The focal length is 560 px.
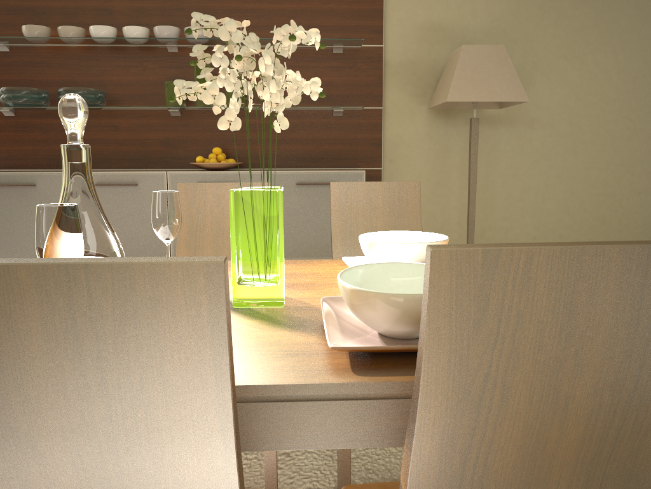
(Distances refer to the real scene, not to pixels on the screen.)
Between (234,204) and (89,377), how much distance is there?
69 centimetres

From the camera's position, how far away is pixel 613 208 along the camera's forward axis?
159 inches

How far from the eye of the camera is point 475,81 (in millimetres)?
3354

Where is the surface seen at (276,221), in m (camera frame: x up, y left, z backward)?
(0.05, 0.10, -1.17)

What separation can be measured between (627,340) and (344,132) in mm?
3357

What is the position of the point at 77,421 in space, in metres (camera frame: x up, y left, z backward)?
(-0.16, 0.23, -0.52)

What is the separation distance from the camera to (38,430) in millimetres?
522

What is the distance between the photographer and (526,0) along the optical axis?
12.5 feet

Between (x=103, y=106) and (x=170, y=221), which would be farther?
(x=103, y=106)

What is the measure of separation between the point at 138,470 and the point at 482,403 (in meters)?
0.36

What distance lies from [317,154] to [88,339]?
11.2ft

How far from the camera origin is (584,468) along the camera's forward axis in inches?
26.2

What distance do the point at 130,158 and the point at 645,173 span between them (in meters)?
3.59

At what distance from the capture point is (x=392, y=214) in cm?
218

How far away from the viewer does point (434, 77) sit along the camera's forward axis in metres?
3.85

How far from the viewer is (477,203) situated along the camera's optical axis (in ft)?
13.1

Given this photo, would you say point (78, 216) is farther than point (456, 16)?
No

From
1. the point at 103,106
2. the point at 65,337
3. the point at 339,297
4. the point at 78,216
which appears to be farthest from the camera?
the point at 103,106

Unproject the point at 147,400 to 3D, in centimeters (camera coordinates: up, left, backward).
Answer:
(-14, 16, -51)

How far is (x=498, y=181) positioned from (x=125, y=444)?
377 cm

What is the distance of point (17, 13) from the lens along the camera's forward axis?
3617mm

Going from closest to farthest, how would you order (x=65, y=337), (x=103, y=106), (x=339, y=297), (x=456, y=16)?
1. (x=65, y=337)
2. (x=339, y=297)
3. (x=103, y=106)
4. (x=456, y=16)

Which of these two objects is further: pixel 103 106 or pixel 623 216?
pixel 623 216
